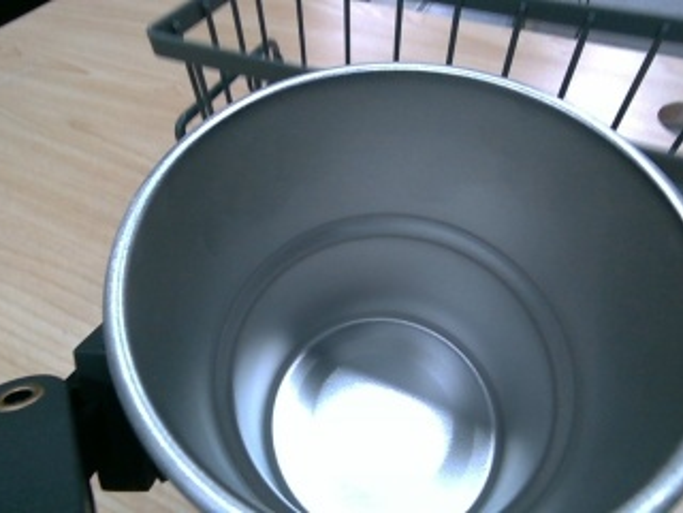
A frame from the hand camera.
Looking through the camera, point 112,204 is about 26.7 cm away.
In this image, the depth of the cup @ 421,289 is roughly 10.2 cm.
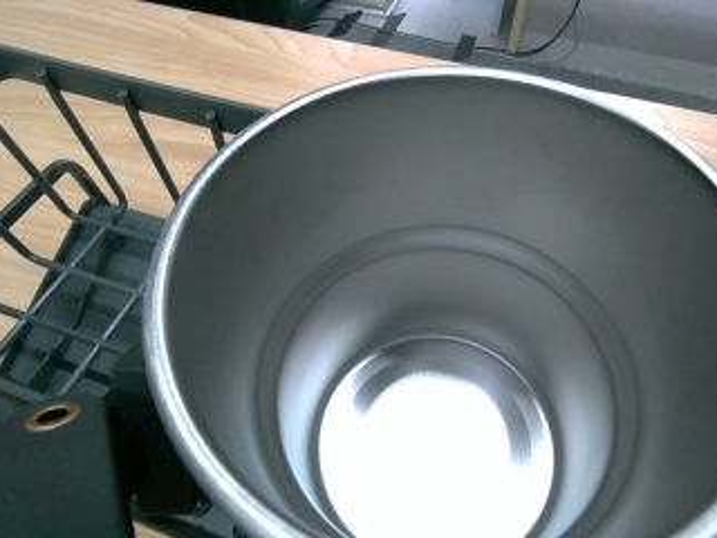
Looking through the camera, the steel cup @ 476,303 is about 10.1 cm away.
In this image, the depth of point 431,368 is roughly 10.8 cm.
